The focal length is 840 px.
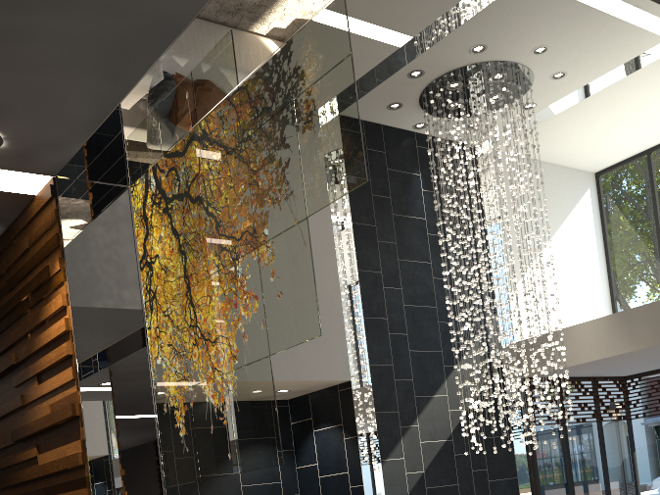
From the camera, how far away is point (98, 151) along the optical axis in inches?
130

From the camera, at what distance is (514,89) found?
1020cm

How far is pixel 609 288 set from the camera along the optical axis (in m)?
13.1

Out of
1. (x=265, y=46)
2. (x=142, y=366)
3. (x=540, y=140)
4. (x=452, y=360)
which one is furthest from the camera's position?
(x=540, y=140)

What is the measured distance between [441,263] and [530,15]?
10.0 ft

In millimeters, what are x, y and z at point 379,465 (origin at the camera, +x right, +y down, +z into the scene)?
(573, 2434, 9481)

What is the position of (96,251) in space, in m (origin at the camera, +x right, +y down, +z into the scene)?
(-0.92, 0.02, 3.44)

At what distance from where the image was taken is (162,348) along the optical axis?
17.6 feet

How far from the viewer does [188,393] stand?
506 centimetres

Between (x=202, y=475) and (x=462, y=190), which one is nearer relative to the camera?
(x=202, y=475)

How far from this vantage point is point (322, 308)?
967cm

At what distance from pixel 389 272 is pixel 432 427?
1931 mm

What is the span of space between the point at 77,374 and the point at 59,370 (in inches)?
6.7

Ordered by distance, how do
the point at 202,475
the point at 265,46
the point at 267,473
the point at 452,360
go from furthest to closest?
the point at 452,360
the point at 267,473
the point at 202,475
the point at 265,46

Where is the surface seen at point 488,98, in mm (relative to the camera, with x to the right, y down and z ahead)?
(1702, -1529, 9895)

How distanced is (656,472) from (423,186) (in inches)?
213

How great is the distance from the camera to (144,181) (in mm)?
5652

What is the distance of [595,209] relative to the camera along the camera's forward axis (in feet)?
44.1

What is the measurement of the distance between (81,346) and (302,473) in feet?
24.1

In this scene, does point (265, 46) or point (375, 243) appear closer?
point (265, 46)

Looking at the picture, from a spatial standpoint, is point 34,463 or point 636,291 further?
point 636,291

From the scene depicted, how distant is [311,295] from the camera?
163 inches

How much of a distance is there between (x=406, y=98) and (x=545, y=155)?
3097 mm
